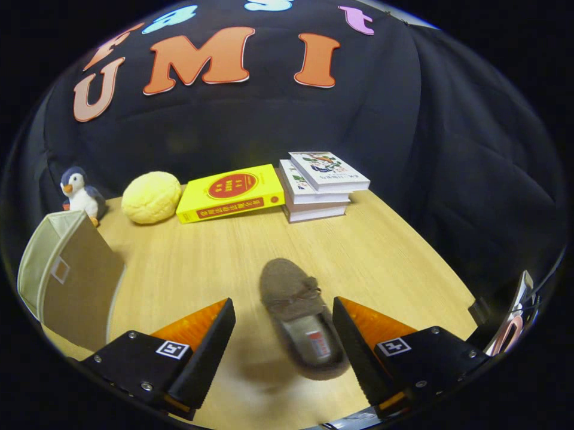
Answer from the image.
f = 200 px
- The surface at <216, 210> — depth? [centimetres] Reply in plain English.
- The surface at <216, 210> sits about 43.4 cm away.
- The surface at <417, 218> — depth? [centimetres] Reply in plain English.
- The surface at <417, 218> sits about 80.9 cm away.
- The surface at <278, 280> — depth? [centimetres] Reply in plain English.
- The surface at <278, 280> sits about 25.0 cm away.
